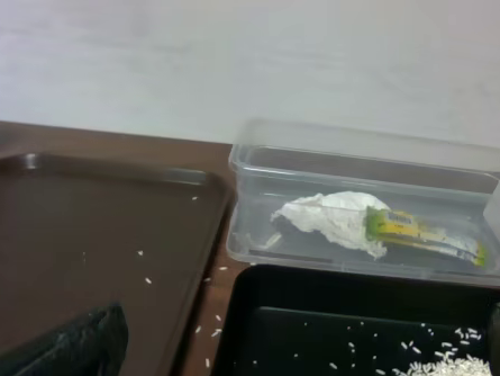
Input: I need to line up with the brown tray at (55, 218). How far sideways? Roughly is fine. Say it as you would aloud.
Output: Left by two hundred sixty-one millimetres.
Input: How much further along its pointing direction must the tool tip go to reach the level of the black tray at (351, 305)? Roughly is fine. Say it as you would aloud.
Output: One hundred seventy-four millimetres.
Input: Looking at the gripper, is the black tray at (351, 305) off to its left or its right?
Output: Right.
